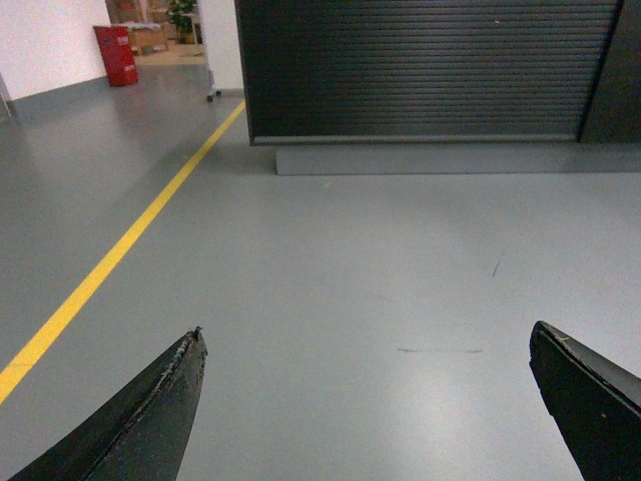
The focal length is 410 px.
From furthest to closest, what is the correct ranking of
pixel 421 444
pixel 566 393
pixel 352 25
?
pixel 352 25 > pixel 421 444 > pixel 566 393

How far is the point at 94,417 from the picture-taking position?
0.238 ft

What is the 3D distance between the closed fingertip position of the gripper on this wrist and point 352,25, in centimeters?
158.2

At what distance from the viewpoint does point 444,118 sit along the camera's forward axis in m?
1.610

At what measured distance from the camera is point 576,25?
1.429 metres

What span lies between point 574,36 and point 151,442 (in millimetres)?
1839

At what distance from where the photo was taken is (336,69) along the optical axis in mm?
1521

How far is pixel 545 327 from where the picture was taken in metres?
0.093

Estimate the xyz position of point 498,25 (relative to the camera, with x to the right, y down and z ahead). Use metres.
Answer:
(0.609, -0.806, 1.440)

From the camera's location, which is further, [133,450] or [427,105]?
[427,105]

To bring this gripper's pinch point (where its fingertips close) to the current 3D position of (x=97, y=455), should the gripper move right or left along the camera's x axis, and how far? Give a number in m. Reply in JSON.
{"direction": "left", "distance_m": 0.046}

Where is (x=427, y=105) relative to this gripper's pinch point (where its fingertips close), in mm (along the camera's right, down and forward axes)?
(378, -589, 1486)

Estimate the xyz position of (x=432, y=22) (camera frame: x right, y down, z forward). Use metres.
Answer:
(0.371, -0.816, 1.441)

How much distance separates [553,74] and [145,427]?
1.834 metres

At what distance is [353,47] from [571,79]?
842mm

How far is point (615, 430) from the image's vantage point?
0.073 metres

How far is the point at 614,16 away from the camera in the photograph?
4.638 ft

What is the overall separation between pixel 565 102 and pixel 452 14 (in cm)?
57.3

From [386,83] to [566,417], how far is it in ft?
5.304

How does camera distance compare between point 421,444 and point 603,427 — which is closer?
point 603,427

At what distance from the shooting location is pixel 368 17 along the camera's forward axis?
1432 mm

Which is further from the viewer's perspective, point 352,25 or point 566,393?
point 352,25

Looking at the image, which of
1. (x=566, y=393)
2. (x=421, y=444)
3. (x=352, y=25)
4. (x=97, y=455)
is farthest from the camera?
(x=352, y=25)

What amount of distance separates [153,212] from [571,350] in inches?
60.91

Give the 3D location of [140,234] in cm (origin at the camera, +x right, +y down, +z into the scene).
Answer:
(-61.8, -4.7, 132.4)

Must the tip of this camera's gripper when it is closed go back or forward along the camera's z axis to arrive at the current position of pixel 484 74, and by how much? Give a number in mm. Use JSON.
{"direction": "forward", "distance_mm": 1427}

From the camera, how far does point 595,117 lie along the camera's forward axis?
5.168 ft
